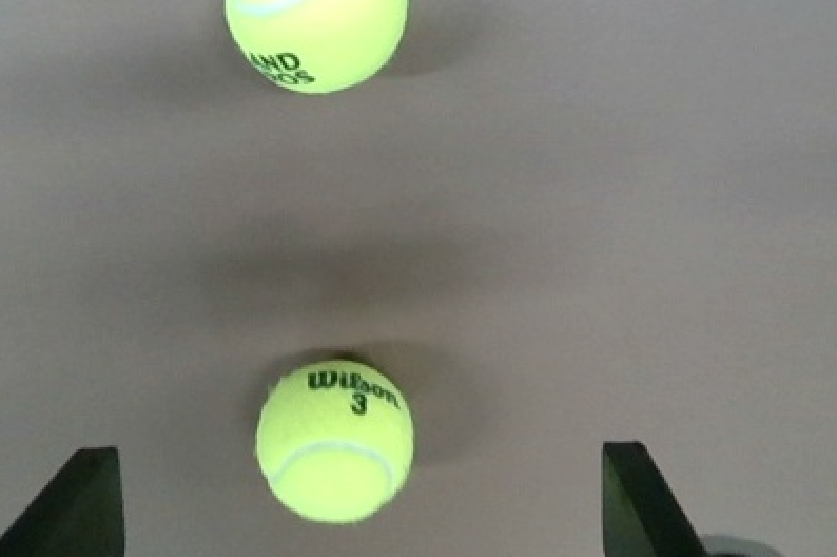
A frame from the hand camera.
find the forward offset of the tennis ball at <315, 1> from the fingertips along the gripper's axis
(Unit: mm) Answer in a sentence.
To be level with the tennis ball at <315, 1>, the gripper must still advance 124 millimetres.
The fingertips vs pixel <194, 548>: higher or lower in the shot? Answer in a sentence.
In the shot, the fingertips appear higher than pixel <194, 548>.
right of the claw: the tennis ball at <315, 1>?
no
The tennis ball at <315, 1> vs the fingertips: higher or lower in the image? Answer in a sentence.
In the image, the tennis ball at <315, 1> appears higher than the fingertips.
